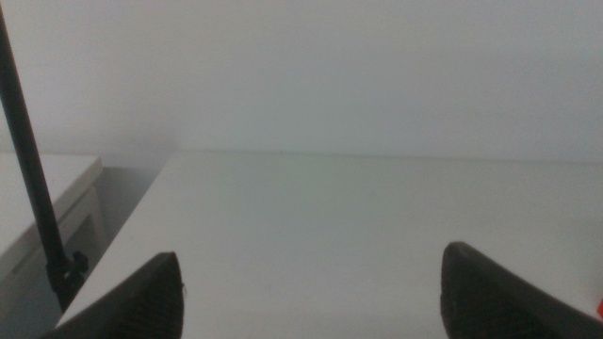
In order to align with the dark rod near (13, 102), should the arm translate left or right? Tell me briefly.
=> Going by the photo, left.
How far must I push the gripper forward so the fingertips line up with the dark rod near (13, 102)? Tell me briefly.
=> The dark rod near (13, 102): 27.8 cm.
